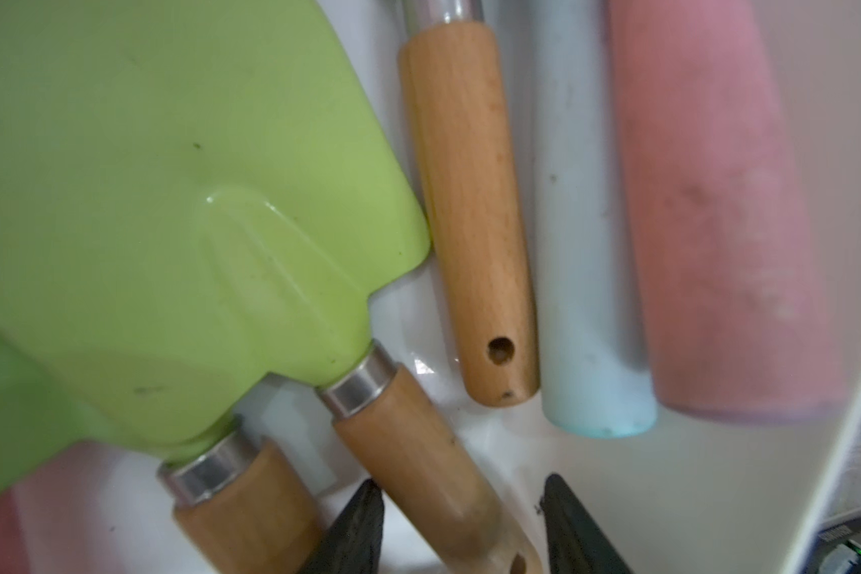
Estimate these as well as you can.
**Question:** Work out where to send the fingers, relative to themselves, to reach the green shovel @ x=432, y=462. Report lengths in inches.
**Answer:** About 0.3 in to the left, 0.6 in up and 0.1 in back.

